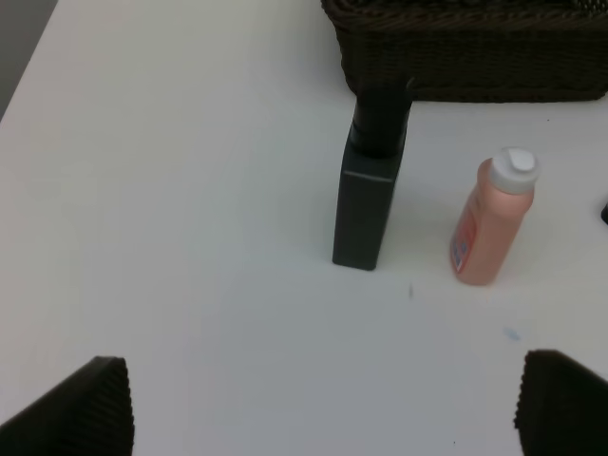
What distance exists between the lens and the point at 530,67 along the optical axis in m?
0.50

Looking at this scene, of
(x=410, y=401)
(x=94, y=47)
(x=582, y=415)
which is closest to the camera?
(x=582, y=415)

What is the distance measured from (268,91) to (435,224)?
0.677ft

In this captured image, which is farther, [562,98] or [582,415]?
[562,98]

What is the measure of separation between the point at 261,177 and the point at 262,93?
0.10 metres

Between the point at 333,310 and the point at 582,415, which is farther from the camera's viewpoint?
the point at 333,310

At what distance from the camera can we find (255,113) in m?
0.53

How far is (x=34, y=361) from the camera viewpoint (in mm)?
392

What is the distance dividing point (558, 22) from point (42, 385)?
1.490 ft

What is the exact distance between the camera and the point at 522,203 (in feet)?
1.18

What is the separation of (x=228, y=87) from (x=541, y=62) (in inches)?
10.97

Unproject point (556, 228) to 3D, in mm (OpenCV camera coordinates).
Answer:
(200, 2, 463)

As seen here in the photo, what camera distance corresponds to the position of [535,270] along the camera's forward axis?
0.44m

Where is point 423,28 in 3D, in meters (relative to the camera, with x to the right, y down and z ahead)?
(0.092, -0.152, 0.449)

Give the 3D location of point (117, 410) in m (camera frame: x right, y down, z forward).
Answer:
(-0.033, 0.033, 0.104)

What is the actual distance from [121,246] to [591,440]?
1.315 feet

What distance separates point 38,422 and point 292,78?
50.5 cm

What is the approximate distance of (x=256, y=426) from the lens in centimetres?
37.0

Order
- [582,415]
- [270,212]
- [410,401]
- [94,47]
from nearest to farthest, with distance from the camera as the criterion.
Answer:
[582,415] < [410,401] < [270,212] < [94,47]

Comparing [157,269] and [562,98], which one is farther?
[562,98]

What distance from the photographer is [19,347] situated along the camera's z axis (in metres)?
0.40

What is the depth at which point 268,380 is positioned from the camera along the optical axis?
387mm

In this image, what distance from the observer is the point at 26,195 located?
0.47 meters
